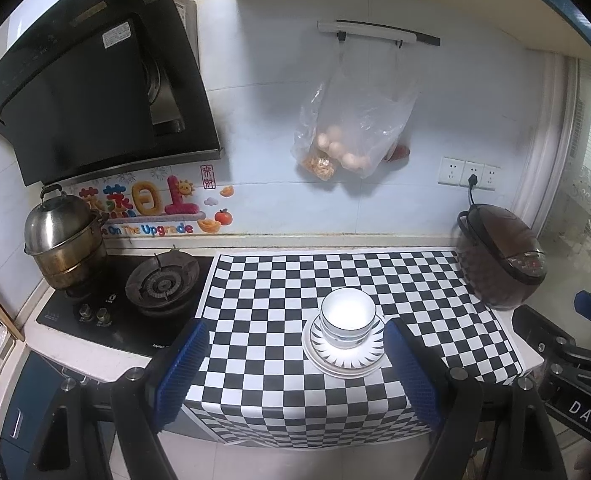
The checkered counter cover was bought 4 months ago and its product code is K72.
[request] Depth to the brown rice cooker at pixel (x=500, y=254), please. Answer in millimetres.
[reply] 452mm.
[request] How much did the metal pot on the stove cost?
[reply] I can't tell the pot's price from the photo.
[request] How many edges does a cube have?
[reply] A cube has 12 edges.
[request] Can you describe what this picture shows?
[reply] A kitchen counter with a checkered cover holds a stack of white dishes, with a stove and metal pot on the left, a dark brown appliance on the right, bags hanging on the wall, and black robot grippers in the foreground.
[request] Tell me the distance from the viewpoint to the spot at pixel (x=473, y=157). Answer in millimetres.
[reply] 589mm.
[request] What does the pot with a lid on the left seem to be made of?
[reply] Shiny metal
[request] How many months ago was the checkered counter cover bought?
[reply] It was bought 4 months ago.
